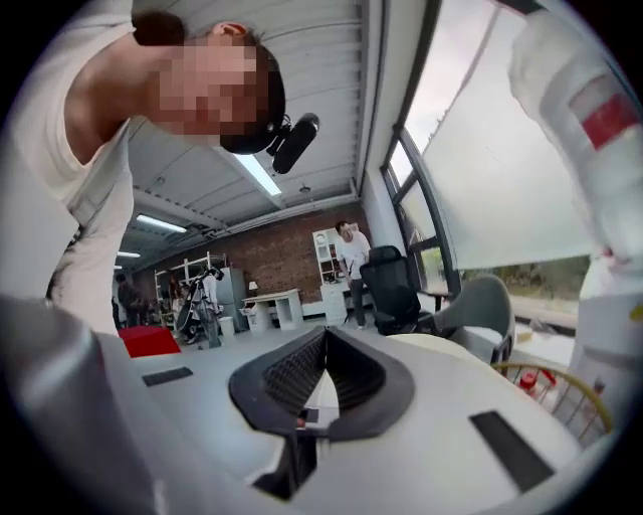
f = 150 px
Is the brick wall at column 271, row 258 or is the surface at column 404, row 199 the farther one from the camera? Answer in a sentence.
Of the brick wall at column 271, row 258 and the surface at column 404, row 199, the more distant from the viewpoint is the brick wall at column 271, row 258.

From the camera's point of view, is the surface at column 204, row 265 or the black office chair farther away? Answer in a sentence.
Comparing the black office chair with the surface at column 204, row 265, the object at greater depth is the surface at column 204, row 265.

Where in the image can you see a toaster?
This photo doesn't show any toaster.

